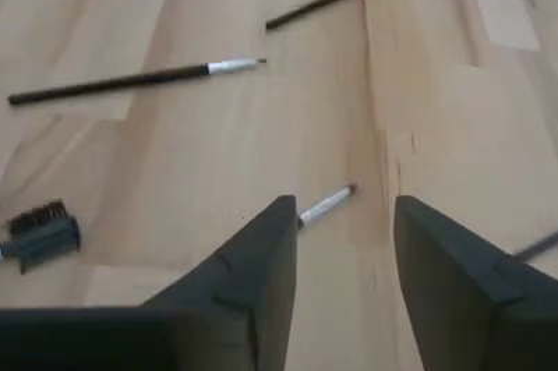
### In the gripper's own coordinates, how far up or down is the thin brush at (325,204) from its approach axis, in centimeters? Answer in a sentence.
In the gripper's own frame, the vertical correction needed to align with the thin brush at (325,204) is 5.6 cm down.

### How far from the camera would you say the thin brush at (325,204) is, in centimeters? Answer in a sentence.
The camera's distance to the thin brush at (325,204) comes out to 22.9 cm.

